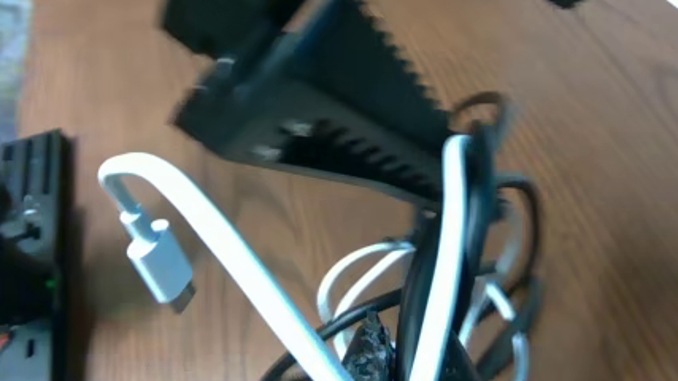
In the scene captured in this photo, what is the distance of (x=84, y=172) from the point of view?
560 mm

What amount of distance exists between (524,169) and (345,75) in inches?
16.46

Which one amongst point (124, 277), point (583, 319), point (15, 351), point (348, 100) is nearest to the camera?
point (348, 100)

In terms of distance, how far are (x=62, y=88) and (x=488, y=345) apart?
0.574 meters

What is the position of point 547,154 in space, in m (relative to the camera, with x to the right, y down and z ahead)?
(0.206, -0.035, 0.491)

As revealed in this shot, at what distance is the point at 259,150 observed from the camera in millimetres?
135

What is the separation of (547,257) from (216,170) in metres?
0.328

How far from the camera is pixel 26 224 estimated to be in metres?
0.489

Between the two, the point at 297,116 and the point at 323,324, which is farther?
the point at 323,324

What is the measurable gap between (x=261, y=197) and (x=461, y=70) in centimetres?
27.0

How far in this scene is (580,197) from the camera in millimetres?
456

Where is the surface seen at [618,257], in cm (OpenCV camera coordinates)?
(23.7, 5.7, 41.4)

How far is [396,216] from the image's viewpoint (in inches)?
18.57

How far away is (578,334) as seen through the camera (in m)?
0.381

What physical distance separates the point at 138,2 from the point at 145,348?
0.525m

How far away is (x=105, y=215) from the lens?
0.520m

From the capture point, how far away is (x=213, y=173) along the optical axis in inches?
21.02

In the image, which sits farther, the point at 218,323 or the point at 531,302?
the point at 218,323

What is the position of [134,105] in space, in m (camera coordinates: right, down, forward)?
(-0.233, -0.098, 0.615)

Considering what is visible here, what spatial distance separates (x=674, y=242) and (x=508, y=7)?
37.0cm

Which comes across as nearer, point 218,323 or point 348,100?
point 348,100

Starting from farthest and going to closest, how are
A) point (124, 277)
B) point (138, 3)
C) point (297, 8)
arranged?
point (138, 3) → point (124, 277) → point (297, 8)

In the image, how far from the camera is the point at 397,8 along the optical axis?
2.195ft
